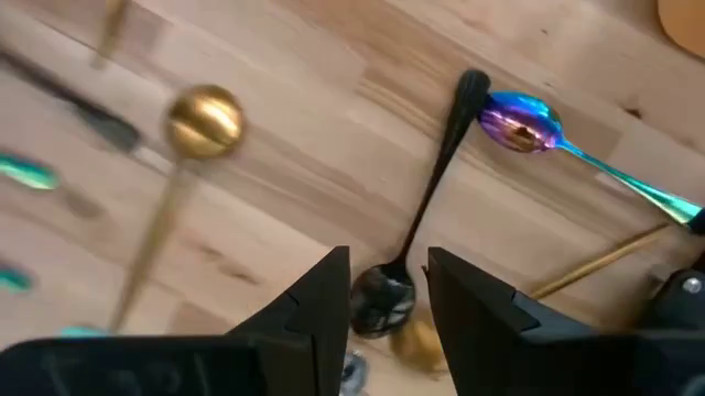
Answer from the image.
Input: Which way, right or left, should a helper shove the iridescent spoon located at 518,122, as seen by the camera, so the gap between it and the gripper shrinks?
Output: Left.
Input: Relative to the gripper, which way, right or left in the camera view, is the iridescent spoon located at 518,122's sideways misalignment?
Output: Right.
